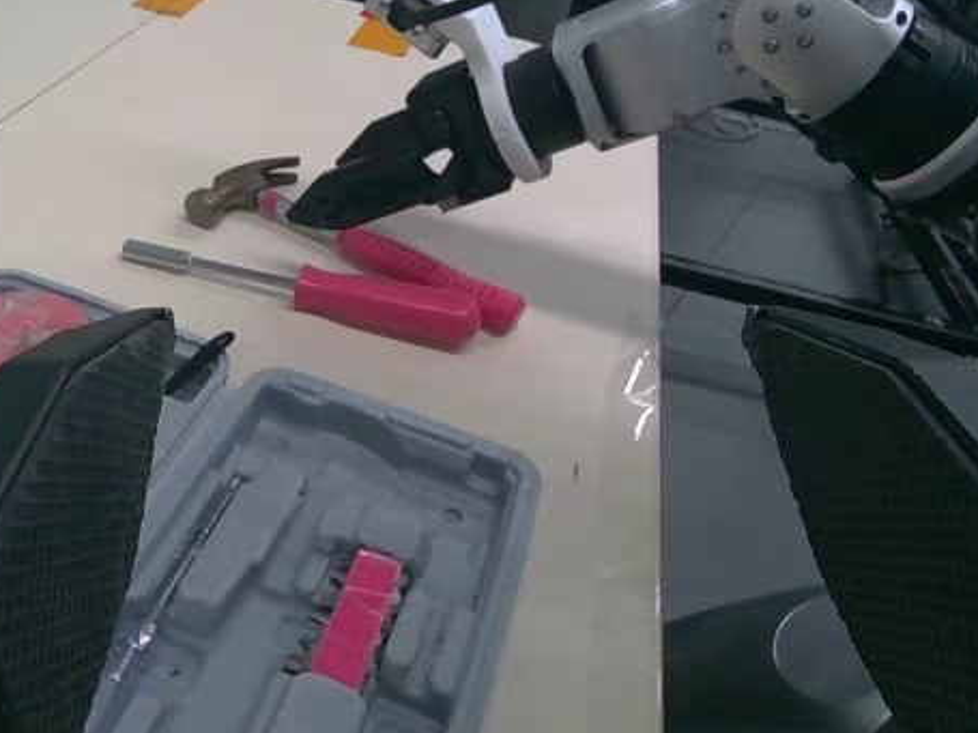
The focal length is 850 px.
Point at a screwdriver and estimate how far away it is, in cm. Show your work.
Pixel: (403, 310)
Edge pixels: (124, 254), (480, 325)
Size in pixels = sqrt((480 - 124)**2 + (325 - 254)**2) = 363 px
True size ~ 17.2 cm
Depth = focal length * true size / size in pixels = 850 * 17.2 / 363 = 40.3 cm
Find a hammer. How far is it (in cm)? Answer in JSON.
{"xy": [243, 188], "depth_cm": 45.2}
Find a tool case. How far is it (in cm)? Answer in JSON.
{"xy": [291, 478], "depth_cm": 29.5}
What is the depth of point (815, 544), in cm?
8.8
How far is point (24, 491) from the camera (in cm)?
6.4
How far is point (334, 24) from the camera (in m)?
0.691
